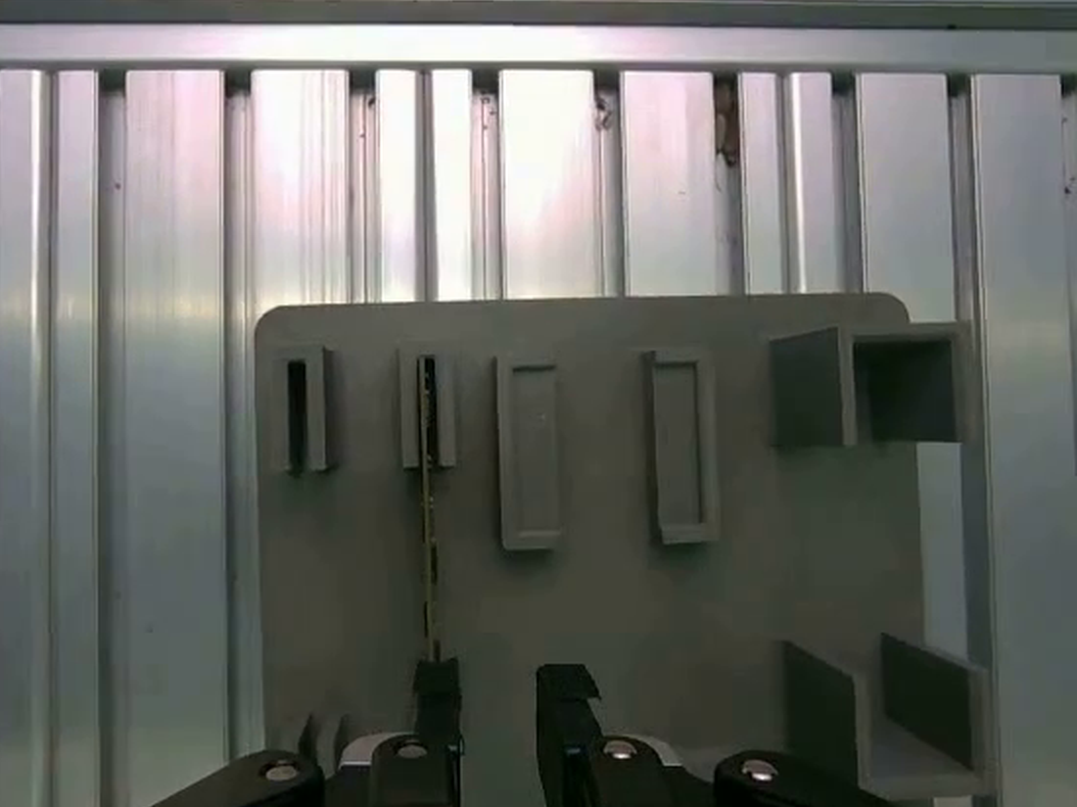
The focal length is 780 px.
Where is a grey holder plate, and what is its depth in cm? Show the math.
Position in the image: (649, 529)
Edges: (264, 581), (919, 562)
Apparent span = sqrt((919 - 264)^2 + (581 - 562)^2) = 655 px
True span ≈ 20.4 cm
Distance = focal length * true span / apparent span = 780 * 20.4 / 655 = 24.3 cm
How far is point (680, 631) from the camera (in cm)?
23.7
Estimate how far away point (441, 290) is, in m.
0.247
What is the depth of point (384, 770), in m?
0.108
